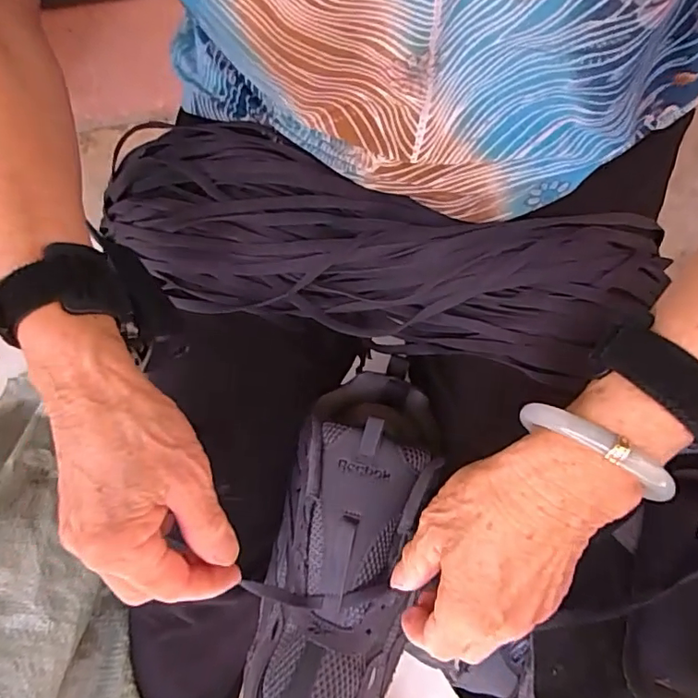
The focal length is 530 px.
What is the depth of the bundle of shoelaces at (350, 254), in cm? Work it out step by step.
Endpoints: (105, 194), (655, 300)
True size ≈ 37.2 cm
Apparent size = sqrt((655 - 105)^2 + (300 - 194)^2) = 560 px
Distance = focal length * true size / apparent size = 530 * 37.2 / 560 = 35.2 cm
